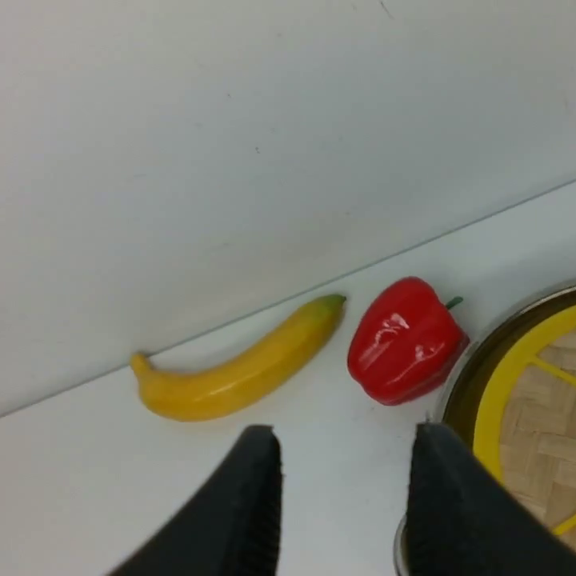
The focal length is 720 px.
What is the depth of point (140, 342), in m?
0.610
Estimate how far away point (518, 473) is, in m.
0.411
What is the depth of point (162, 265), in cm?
54.3
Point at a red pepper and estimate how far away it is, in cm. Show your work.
Position in the image: (409, 342)
Edge pixels: (360, 383), (447, 306)
Size in pixels = sqrt((447 - 360)**2 + (383 - 306)**2) = 116 px
Actual size ~ 8.4 cm
Depth = focal length * actual size / size in pixels = 720 * 8.4 / 116 = 52.1 cm
